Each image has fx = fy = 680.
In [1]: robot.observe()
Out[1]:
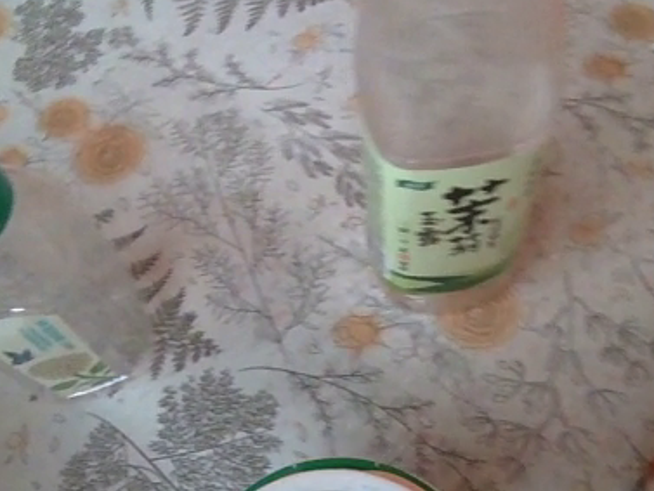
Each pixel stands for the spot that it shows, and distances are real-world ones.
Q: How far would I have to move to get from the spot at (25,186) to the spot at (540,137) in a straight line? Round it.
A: 7 inches
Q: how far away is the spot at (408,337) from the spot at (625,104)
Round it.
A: 7 inches
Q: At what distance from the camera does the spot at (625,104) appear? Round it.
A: 14 inches
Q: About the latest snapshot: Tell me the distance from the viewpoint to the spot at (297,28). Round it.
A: 16 inches
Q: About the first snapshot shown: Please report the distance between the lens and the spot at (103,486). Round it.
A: 11 inches
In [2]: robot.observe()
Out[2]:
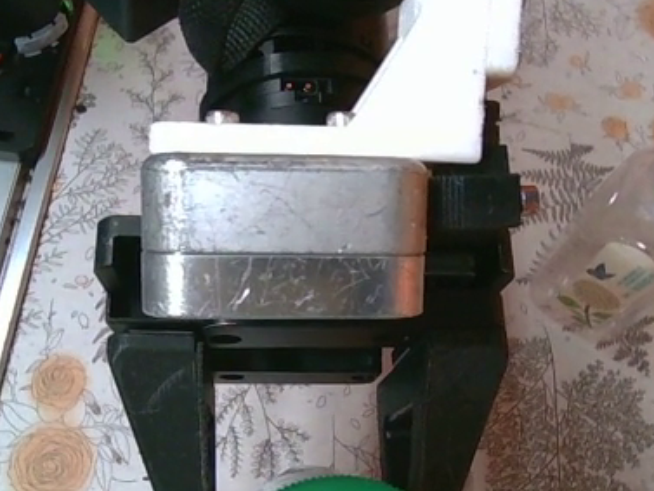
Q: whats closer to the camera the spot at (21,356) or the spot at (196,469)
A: the spot at (196,469)
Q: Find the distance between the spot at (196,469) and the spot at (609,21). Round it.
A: 19 inches
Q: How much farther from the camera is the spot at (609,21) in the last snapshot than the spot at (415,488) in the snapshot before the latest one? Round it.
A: 17 inches
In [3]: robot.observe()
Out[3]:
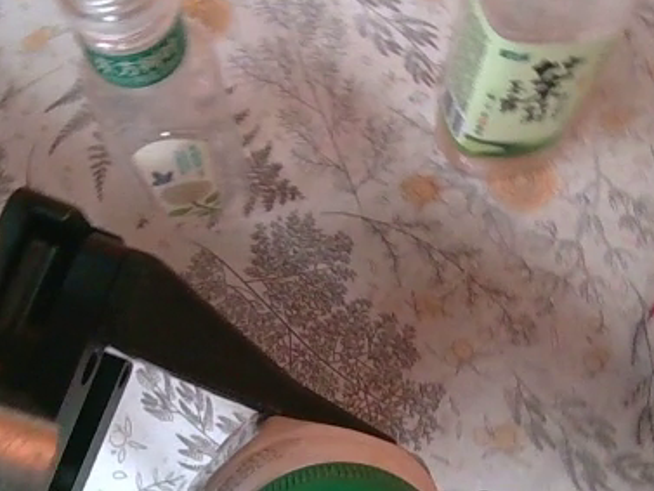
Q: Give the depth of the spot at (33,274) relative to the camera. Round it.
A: 6 inches
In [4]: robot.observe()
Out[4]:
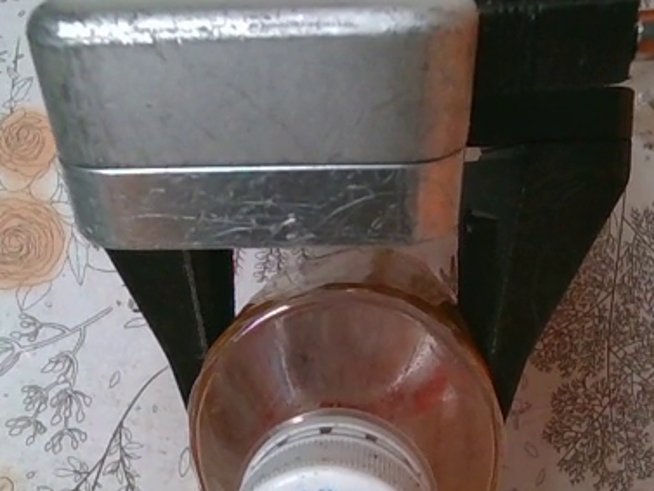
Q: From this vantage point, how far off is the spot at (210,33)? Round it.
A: 2 inches
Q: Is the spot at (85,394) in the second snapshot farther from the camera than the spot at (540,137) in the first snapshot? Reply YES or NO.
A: YES
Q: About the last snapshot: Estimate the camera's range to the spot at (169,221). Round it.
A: 3 inches
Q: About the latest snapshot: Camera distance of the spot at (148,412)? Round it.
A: 10 inches
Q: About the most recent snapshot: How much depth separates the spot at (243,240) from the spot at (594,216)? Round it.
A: 2 inches
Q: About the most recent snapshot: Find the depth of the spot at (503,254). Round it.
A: 5 inches
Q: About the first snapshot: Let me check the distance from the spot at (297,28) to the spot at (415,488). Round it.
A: 15 inches
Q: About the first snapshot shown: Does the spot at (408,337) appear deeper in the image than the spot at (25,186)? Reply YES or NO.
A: YES
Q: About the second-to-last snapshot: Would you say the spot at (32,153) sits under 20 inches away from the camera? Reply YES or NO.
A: YES
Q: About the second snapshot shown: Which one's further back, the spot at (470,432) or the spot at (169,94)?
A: the spot at (169,94)
